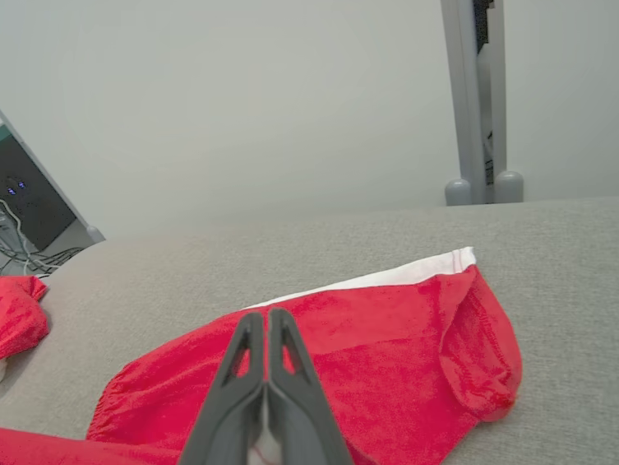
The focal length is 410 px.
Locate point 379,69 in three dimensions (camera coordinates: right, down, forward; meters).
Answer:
(0.074, -0.177, 0.462)

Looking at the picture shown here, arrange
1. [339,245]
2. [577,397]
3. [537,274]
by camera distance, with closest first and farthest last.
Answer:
1. [577,397]
2. [537,274]
3. [339,245]

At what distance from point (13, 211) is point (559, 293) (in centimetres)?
157.5

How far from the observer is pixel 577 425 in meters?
0.215

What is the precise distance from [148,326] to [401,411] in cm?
24.8

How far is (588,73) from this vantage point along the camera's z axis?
1.377 feet

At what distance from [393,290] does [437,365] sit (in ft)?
0.231

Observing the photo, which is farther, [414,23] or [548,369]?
[414,23]

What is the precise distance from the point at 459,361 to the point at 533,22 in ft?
1.116

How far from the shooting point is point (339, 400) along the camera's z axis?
25.3 centimetres

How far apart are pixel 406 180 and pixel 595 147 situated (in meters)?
0.192

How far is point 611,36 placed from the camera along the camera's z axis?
0.398 meters

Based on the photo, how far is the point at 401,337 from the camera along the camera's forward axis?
0.914 feet

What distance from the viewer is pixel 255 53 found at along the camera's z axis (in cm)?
47.8

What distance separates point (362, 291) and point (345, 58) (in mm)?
275

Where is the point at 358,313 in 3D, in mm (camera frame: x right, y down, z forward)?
(35, 60, 301)

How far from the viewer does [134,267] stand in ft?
1.571

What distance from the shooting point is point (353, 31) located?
0.440 m

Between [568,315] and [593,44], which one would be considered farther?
[593,44]

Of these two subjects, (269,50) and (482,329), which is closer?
(482,329)

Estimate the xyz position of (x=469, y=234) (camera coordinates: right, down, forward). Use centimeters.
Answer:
(13.4, 0.2, 36.2)

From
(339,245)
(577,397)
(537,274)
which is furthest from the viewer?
(339,245)

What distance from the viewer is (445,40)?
44.0cm
